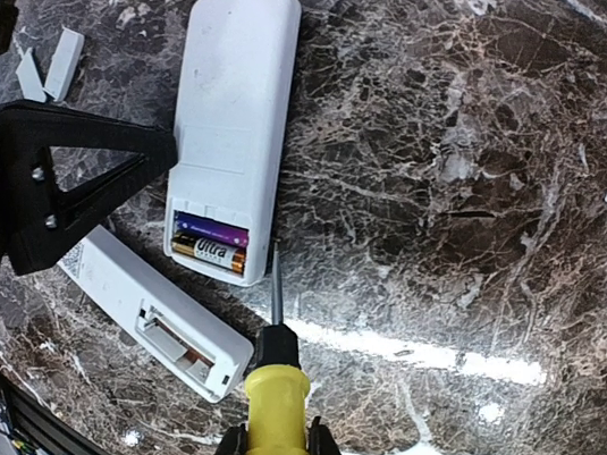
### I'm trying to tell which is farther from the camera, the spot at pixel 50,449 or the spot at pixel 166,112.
the spot at pixel 50,449

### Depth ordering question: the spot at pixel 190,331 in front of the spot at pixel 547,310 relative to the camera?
no

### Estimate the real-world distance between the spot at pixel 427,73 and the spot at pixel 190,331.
15.5 centimetres

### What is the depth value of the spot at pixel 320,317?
17.2 centimetres

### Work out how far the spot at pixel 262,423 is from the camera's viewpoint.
8.6 centimetres

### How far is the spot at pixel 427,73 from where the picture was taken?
14.2 centimetres

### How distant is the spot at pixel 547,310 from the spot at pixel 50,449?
46.7 centimetres

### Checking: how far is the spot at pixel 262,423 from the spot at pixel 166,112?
16.4 centimetres

